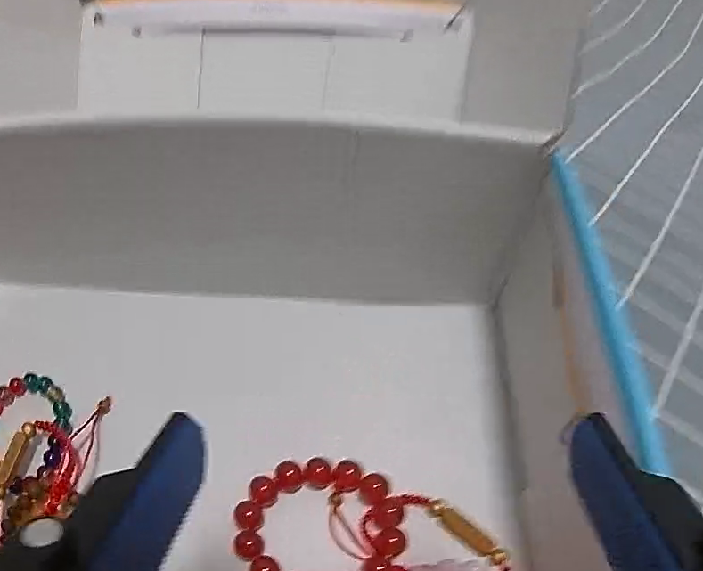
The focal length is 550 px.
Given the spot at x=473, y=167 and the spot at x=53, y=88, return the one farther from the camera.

spot at x=53, y=88

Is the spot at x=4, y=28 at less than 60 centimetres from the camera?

yes

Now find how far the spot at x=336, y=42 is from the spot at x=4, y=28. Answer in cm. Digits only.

26.4

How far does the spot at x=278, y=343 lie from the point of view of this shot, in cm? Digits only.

29.4

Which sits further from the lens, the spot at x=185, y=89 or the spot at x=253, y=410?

spot at x=185, y=89

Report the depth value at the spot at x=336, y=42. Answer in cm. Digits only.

42.3

